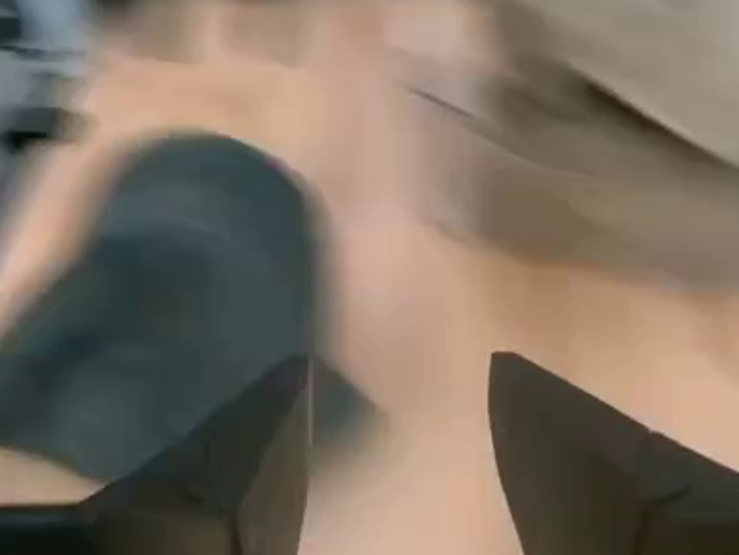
Give me the range from the camera to the spot at 363,185. Round it.
Answer: 38cm
In this picture, how far from the camera is the spot at 400,150? Round it.
Answer: 39cm
How far are the spot at 363,185 and the spot at 645,141 from each other? Round it.
Answer: 16cm
What's the distance to the spot at 542,210 from the camera position? Round it.
Answer: 32cm
Give the depth of the spot at 645,141 relative to the camera. Round it.
Answer: 28cm
Which one is farther, camera-wise: the spot at 513,292 or the spot at 361,536?
Answer: the spot at 513,292
